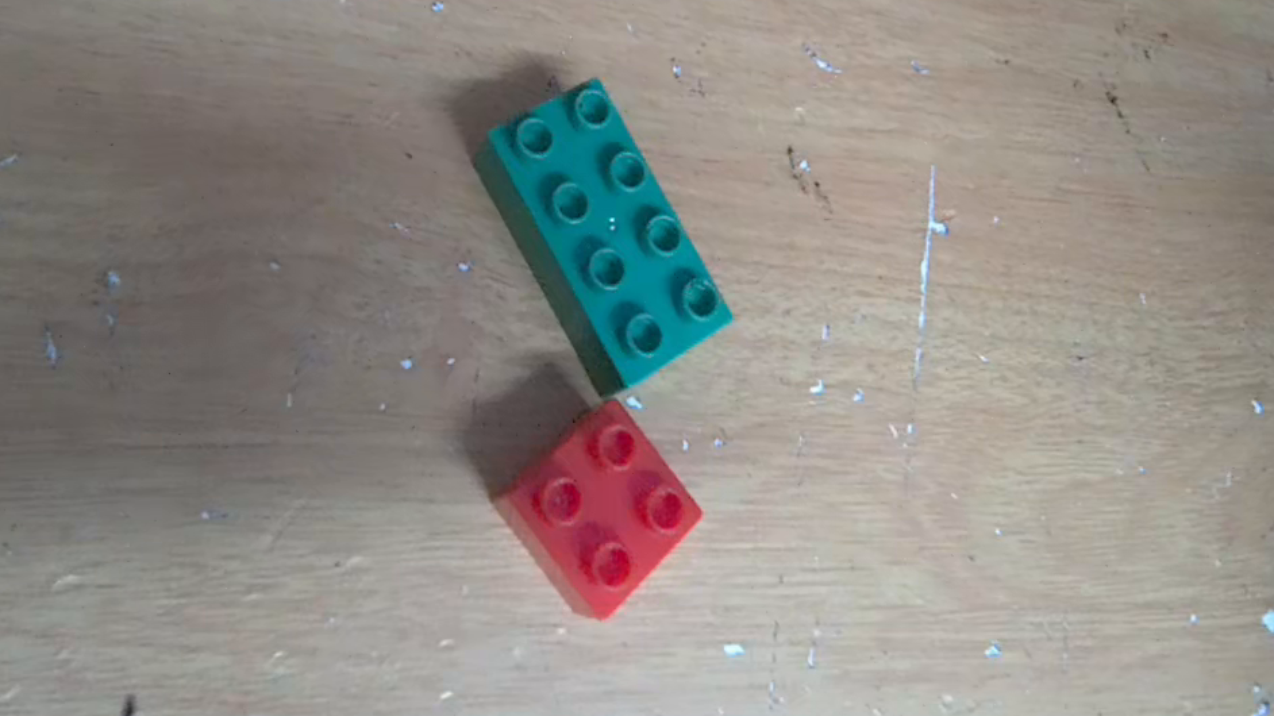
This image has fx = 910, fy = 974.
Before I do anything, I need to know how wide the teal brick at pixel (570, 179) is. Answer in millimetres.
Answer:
Around 36 millimetres, I'd say.
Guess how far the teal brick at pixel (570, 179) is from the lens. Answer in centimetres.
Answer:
I'd estimate 21.4 centimetres.
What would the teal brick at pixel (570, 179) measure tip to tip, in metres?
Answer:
0.063 metres end to end.
